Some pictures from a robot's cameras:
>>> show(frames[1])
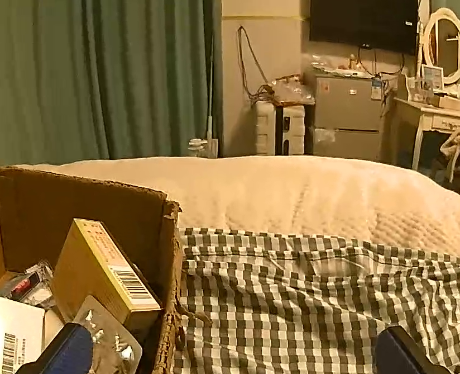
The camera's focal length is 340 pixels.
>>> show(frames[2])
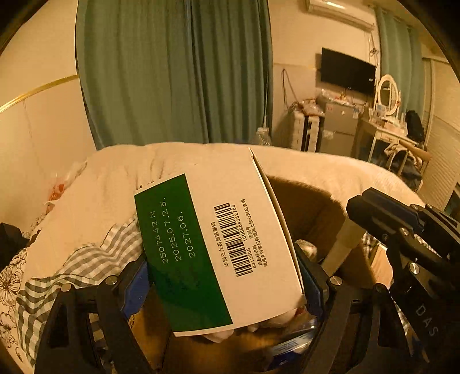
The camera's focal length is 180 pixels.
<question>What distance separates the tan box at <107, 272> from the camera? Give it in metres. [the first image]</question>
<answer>~0.212 meters</answer>
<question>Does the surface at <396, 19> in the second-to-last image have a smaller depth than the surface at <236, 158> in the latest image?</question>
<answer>no</answer>
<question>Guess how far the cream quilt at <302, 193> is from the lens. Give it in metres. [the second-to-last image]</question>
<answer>~0.520 meters</answer>
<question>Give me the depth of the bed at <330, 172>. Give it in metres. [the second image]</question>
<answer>~0.422 meters</answer>
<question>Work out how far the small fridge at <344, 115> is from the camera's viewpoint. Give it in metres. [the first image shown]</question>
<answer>~1.822 meters</answer>
